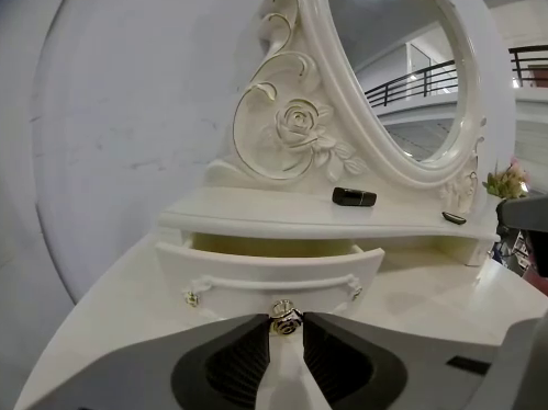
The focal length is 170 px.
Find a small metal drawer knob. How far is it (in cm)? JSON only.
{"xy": [286, 319], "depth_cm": 10.6}
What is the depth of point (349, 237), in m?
0.131
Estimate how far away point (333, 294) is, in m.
0.117
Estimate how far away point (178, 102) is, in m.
0.190
